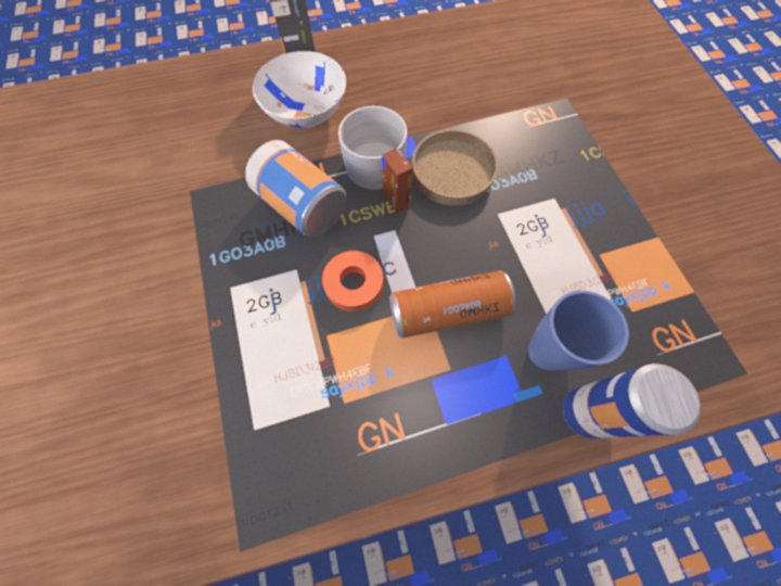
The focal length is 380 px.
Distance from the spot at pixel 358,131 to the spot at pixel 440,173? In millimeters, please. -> 127 mm
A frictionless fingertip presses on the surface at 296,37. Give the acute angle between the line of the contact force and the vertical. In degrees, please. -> 90 deg
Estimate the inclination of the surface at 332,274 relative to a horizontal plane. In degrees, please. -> 0 deg
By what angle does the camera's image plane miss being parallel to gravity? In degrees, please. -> 68 deg
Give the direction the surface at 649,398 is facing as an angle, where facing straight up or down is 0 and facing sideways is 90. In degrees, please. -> 0 deg
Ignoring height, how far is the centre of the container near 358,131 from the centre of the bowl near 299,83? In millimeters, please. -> 143 mm
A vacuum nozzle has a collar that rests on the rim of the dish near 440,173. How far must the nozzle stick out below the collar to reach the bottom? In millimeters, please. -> 16 mm
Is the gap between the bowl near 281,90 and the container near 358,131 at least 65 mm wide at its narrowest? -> no
